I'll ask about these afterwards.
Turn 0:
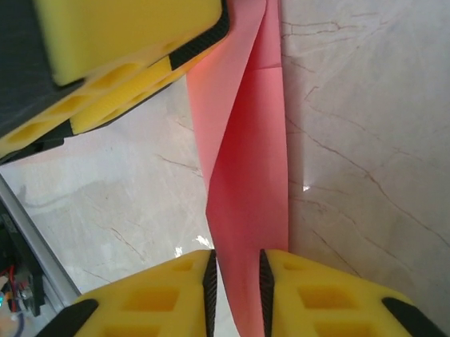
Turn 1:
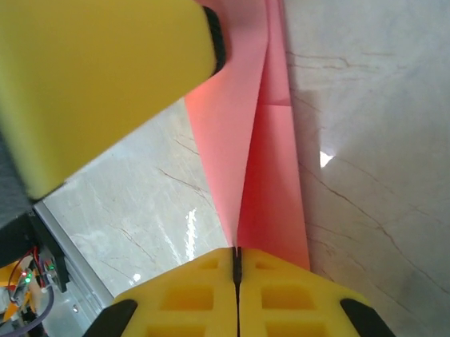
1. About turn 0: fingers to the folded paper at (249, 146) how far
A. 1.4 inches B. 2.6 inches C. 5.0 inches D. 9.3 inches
A
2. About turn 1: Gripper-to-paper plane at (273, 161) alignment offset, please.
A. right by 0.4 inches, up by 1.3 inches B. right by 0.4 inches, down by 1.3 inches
A
